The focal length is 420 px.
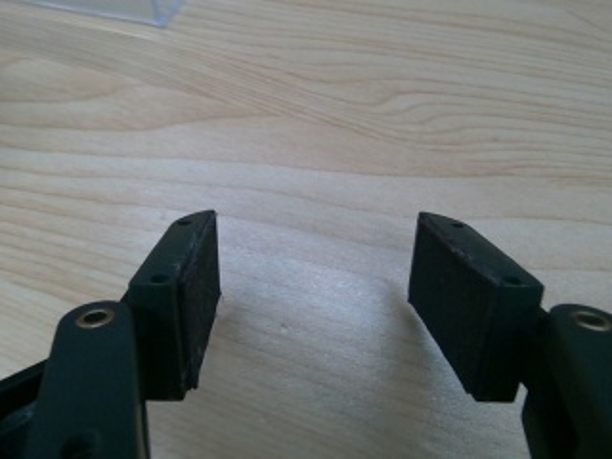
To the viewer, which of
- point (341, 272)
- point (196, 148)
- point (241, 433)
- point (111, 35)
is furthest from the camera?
point (111, 35)

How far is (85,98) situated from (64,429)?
144 mm

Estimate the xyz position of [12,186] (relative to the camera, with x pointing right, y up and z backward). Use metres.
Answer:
(-0.099, 0.015, -0.134)

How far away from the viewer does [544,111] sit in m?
0.156

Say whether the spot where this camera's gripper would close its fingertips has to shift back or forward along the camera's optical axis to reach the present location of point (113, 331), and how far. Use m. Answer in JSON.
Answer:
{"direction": "back", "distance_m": 0.051}

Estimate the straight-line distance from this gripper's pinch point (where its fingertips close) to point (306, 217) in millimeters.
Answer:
21

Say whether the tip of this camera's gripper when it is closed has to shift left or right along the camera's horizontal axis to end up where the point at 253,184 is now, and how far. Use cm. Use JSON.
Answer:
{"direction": "left", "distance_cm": 2.0}

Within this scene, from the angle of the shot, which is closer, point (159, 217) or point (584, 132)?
point (159, 217)

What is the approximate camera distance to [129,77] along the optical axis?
16.1 cm

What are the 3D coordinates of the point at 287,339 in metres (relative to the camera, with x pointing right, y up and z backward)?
(-0.005, -0.030, -0.112)

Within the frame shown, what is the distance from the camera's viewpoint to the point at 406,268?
0.406 feet

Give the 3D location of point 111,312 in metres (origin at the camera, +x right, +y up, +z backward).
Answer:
(-0.031, -0.013, -0.065)

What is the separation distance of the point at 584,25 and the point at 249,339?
187 millimetres

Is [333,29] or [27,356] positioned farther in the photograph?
[333,29]

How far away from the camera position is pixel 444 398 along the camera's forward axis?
0.106 m

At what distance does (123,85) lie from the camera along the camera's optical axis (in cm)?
15.9

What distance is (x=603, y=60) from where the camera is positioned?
17.0 centimetres

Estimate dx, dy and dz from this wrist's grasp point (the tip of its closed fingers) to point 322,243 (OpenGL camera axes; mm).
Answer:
(2, 2, -14)

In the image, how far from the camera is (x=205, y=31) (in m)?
0.176

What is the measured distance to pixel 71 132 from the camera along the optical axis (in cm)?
14.6

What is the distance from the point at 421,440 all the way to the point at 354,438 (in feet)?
0.052

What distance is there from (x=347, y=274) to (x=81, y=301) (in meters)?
0.077

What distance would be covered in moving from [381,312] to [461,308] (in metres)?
0.038

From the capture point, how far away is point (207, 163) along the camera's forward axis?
14.1 cm

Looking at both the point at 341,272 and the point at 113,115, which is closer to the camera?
the point at 341,272

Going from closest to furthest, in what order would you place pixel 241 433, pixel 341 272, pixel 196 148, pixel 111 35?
pixel 241 433 < pixel 341 272 < pixel 196 148 < pixel 111 35

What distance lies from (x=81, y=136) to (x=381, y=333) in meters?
0.123
